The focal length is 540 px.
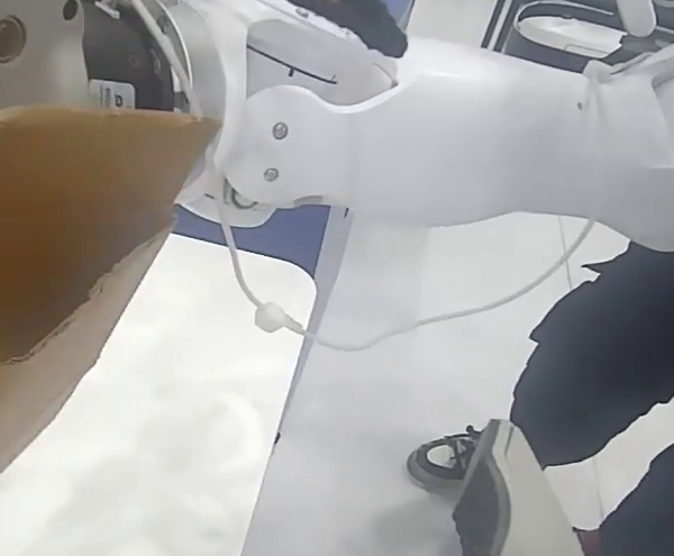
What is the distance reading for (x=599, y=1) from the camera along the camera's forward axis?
3208 millimetres

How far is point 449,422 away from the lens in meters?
1.411

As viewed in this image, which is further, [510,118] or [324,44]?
[510,118]

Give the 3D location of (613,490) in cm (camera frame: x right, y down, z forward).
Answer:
(68.0, 51.6, 136.4)

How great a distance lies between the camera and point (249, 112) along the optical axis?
0.800ft

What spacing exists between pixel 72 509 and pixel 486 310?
1562 mm

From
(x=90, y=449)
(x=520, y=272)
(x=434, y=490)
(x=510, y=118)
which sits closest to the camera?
(x=510, y=118)

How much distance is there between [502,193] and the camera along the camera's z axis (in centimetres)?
33.4

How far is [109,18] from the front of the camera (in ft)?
0.602

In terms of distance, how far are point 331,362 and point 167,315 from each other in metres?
0.984

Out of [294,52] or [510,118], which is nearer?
[294,52]

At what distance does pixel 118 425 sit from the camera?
432mm

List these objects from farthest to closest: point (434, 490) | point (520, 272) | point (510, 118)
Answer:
point (520, 272), point (434, 490), point (510, 118)

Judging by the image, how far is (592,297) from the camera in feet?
2.692

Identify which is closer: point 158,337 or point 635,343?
point 158,337

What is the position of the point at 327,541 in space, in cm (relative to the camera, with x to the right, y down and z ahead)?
(-0.8, 56.2, 109.5)

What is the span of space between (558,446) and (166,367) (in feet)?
2.520

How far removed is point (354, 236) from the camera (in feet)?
6.458

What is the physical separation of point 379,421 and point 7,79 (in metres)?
1.310

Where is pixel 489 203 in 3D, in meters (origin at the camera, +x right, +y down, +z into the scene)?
(0.082, -0.039, 0.333)

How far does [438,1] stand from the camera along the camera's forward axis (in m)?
3.468

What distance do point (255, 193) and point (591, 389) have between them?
74.1cm

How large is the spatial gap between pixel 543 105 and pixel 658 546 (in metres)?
0.822
